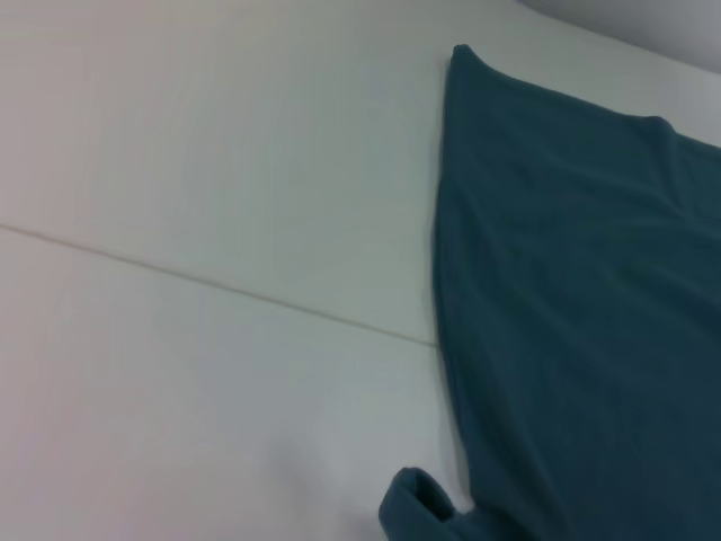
I'm trying to figure out how much farther back the spot at pixel (700, 184) is than the spot at pixel (394, 290). Any idea?

19.1 centimeters

What's the depth of the spot at pixel (370, 491) in this frame?

24.2 centimeters

Judging from the image, how far is the spot at pixel (176, 153) from the spot at pixel (370, 491)?

21.1 centimeters

Roughly how far is the spot at pixel (700, 184) from the spot at pixel (647, 61) in the actual scene?

26.7 centimeters

Estimate, in the real 3D scene, the distance from the spot at pixel (427, 247) to the spot at pixel (394, 290).

4.6 centimeters

